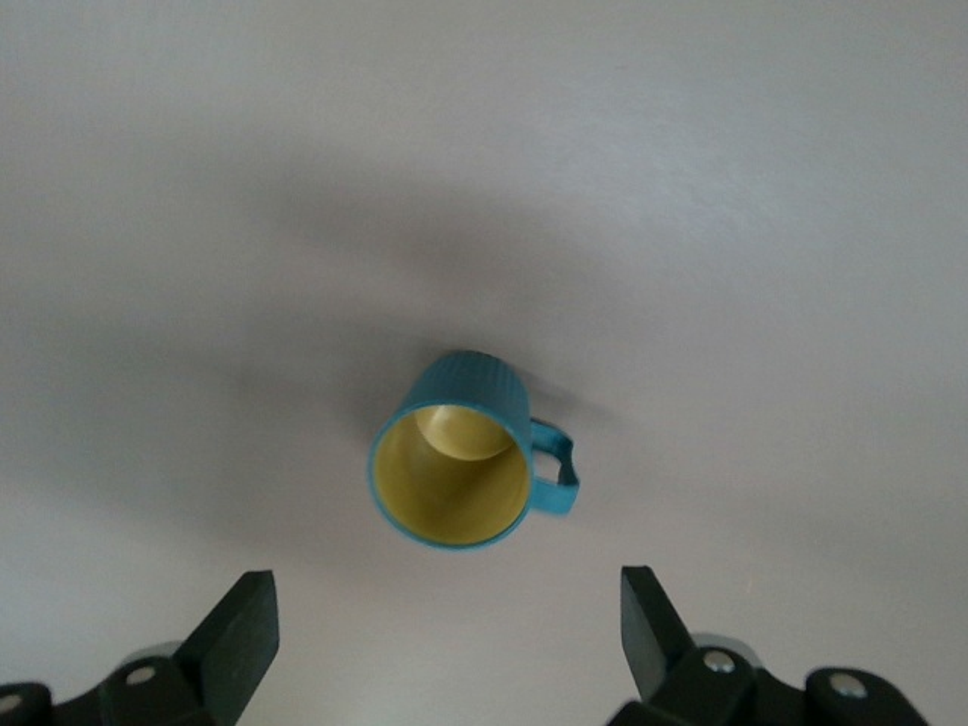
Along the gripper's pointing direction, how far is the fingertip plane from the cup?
For the fingertips to be even with the cup, the arm must advance 19 centimeters.
